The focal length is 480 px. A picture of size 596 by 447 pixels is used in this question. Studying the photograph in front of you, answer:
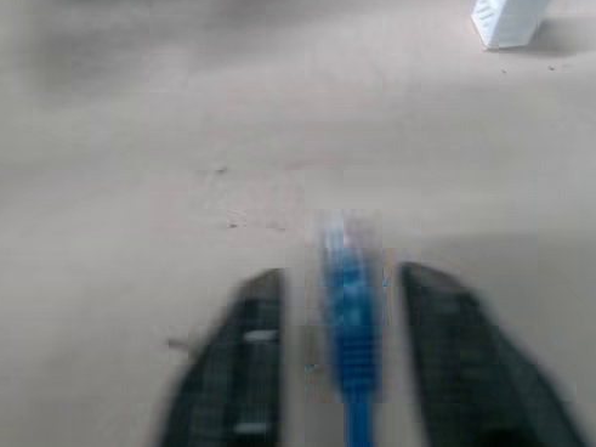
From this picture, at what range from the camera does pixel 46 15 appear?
180mm

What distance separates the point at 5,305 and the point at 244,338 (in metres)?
0.08

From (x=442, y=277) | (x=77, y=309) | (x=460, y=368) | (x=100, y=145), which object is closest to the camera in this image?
(x=460, y=368)

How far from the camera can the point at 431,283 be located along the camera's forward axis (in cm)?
8.9

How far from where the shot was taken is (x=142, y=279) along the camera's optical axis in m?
0.12

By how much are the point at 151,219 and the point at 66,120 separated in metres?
0.05

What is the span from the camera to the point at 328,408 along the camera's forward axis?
0.10 m

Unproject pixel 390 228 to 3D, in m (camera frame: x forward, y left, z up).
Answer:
(0.133, -0.025, -0.002)

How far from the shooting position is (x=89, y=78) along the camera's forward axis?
0.16 m

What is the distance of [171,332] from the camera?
116 millimetres

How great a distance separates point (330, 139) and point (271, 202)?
30 mm

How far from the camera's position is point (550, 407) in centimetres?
6.4

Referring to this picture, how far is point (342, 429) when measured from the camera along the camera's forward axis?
0.10 metres

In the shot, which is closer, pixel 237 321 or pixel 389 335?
pixel 237 321

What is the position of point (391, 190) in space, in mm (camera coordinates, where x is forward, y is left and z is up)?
(140, -27, 10)

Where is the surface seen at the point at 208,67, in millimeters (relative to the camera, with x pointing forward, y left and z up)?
(166, 31, 54)

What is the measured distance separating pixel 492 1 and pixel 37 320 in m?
0.17

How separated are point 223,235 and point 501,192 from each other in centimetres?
8.2

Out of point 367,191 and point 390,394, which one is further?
point 367,191

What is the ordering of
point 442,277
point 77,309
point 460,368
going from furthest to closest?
point 77,309, point 442,277, point 460,368

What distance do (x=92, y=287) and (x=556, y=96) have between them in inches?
6.31

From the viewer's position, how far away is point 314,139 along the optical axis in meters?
0.15

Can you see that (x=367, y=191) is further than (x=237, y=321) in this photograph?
Yes
